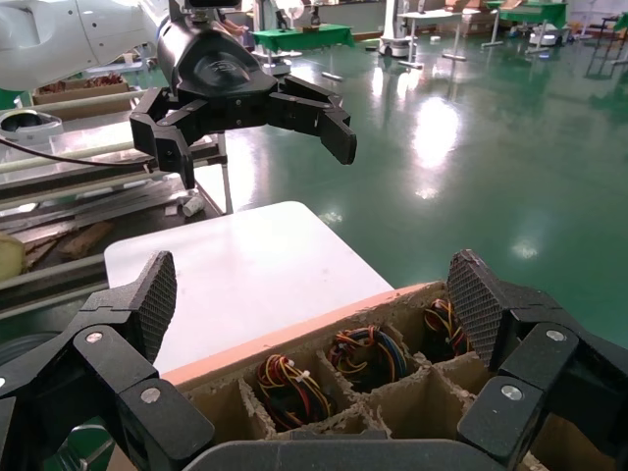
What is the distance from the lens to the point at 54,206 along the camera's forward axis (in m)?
1.940

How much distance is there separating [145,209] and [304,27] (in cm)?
378.5

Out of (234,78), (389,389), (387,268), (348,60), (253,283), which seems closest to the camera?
(234,78)

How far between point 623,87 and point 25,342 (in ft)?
19.201

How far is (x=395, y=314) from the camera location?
0.525 m

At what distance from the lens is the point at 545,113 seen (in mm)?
4127

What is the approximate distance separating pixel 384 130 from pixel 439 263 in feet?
6.173

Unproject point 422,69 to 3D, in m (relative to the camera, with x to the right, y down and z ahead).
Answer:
(1.350, -2.092, 5.501)

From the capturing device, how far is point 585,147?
3478mm

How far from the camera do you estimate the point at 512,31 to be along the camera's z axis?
6.635 metres

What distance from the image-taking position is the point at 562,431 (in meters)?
0.445

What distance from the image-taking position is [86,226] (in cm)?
177.6

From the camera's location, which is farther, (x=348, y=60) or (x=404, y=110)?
(x=348, y=60)

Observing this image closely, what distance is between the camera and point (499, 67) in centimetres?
554.1

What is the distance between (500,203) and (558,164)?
823mm

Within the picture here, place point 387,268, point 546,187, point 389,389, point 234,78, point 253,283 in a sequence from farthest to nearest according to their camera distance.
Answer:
point 546,187, point 387,268, point 253,283, point 389,389, point 234,78

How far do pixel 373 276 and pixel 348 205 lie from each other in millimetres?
1745

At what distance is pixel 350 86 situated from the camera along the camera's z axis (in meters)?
4.885

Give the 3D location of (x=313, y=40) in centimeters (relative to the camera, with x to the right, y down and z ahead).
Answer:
(-1.5, -222.6, 491.3)

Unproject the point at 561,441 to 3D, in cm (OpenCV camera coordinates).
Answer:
(25.1, 20.9, 44.9)

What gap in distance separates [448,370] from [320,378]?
0.445ft

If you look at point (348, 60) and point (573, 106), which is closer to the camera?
point (573, 106)

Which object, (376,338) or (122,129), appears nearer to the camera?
(376,338)
